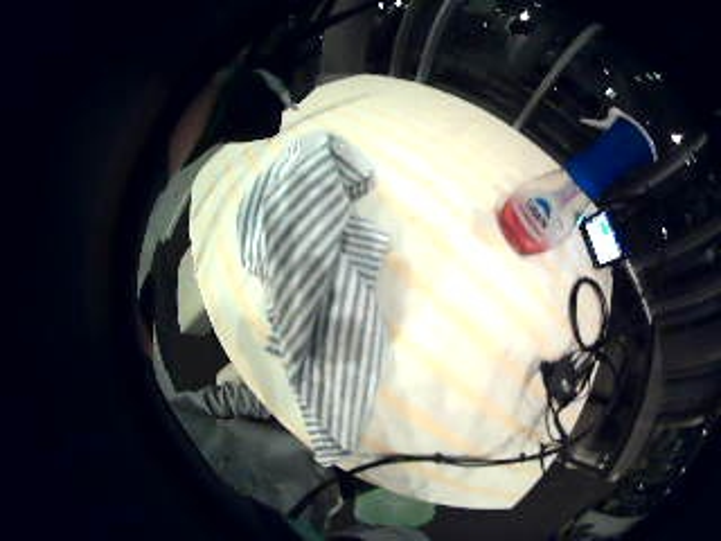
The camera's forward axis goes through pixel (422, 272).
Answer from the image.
Can you tell how far the spot at pixel (384, 377) is from the camera? In cm, please. A rough figure will do. about 22 cm
Can you tell how far the spot at pixel (451, 379) is from the camera? In cm, please. A rough figure will do. about 23 cm
Can you tell how far the spot at pixel (501, 201) is from the camera? In cm, please. A rough figure will do. about 31 cm
